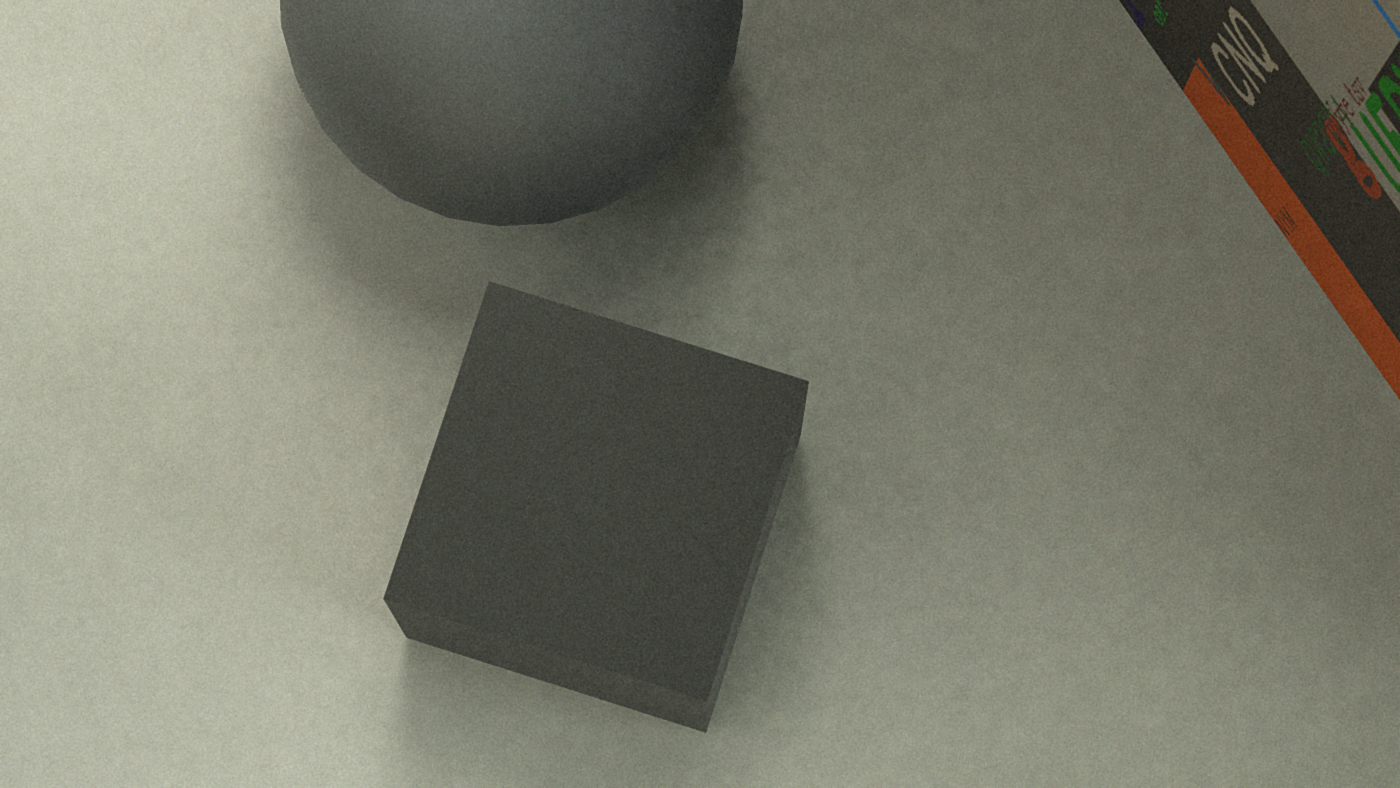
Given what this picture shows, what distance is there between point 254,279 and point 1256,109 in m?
0.129

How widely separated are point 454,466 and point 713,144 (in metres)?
0.070

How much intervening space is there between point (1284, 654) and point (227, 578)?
0.439 ft

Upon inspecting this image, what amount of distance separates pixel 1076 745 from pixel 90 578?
0.126 metres

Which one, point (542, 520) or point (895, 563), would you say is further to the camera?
point (895, 563)

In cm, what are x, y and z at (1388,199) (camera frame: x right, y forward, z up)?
(7.9, 47.9, 2.2)

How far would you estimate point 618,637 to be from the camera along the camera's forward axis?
484mm

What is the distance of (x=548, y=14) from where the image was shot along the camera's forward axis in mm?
481

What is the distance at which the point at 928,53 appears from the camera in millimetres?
537

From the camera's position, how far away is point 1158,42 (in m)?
0.531

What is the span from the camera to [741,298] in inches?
20.91

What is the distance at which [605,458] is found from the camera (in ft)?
1.598

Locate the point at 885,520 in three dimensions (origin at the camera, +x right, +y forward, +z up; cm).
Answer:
(2.4, 52.6, -1.6)

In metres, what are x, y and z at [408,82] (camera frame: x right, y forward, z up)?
(-0.034, 0.485, 0.036)

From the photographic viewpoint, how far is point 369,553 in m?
0.525

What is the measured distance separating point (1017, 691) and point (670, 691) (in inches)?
2.27

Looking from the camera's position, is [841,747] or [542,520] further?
[841,747]

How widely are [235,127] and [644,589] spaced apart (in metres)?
0.093

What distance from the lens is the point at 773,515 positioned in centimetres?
51.7

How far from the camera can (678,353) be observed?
19.27 inches
